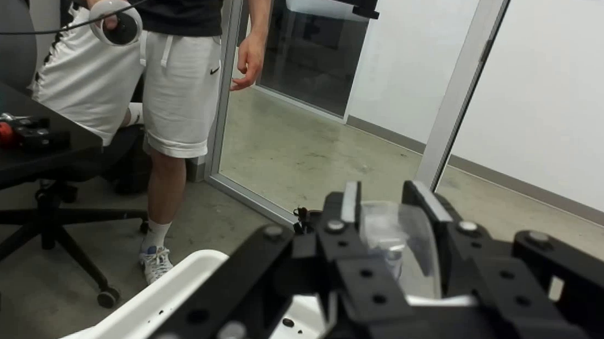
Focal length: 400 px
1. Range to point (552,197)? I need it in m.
about 2.501 m
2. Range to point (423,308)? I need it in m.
about 0.097 m
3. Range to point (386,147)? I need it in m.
about 2.600 m
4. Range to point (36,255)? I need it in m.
about 1.496 m
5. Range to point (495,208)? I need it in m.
about 2.507 m
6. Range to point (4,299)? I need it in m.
about 1.315 m
